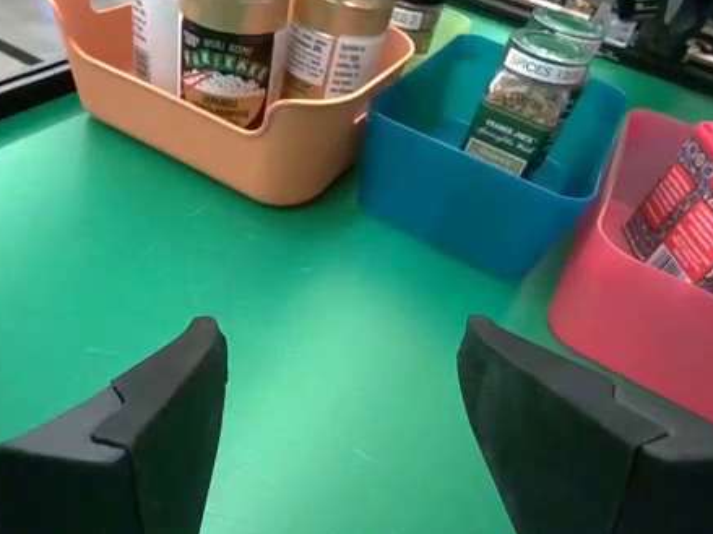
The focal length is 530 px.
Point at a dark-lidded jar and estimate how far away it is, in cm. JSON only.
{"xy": [541, 70], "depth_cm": 27.2}
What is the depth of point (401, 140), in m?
0.281
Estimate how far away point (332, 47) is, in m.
0.299
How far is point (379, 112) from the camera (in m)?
0.310
